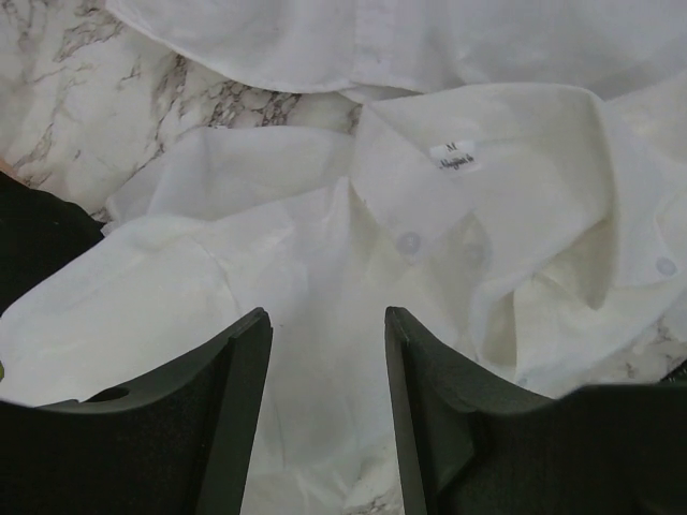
Quick sanity check: the point at (x=651, y=291) more than 500 mm out from the camera?
No
Where in the image can you see a size label? Answer "unknown" if you can't see it.
(x=456, y=156)
Nearer to camera: the point at (x=541, y=64), or the point at (x=148, y=157)?
The point at (x=541, y=64)
